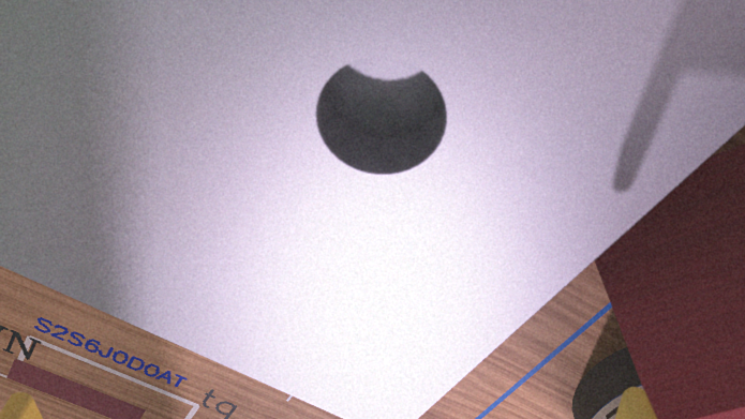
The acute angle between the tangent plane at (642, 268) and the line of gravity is 0°.
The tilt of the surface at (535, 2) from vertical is 90°.
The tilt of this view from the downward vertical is 35°.
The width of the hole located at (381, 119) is 0.024 m.
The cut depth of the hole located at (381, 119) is 0.015 m.
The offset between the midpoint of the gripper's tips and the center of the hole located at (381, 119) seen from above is 0.039 m.
